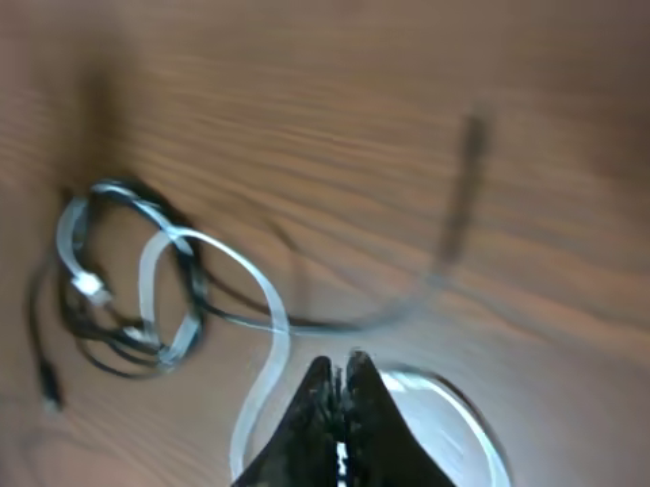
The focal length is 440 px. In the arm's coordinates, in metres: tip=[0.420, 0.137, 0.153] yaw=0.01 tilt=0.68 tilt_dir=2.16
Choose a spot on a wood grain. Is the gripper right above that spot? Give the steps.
Wood grain: pixel (283, 106)
Going straight down, the gripper lands at: (448, 340)
Offset right in the image ≈ -0.103 m
Offset up in the image ≈ 0.148 m
Image right, in the arm's axes = (cos(yaw), sin(yaw)) = (cos(0.01), sin(0.01)) = (1.000, 0.010)
Image up, in the arm's axes = (-sin(yaw), cos(yaw)) = (-0.010, 1.000)
Move = offset right · image right + offset up · image up = -0.103 · (1.000, 0.010) + 0.148 · (-0.010, 1.000) = (-0.104, 0.147) m
New position = tip + move = (0.420, 0.137) + (-0.104, 0.147) = (0.316, 0.284) m
Length of the move = √((-0.104)² + 0.147²) = 0.180 m
Lined up (within 0.02 m)? 0.180 ≥ 0.02, so no
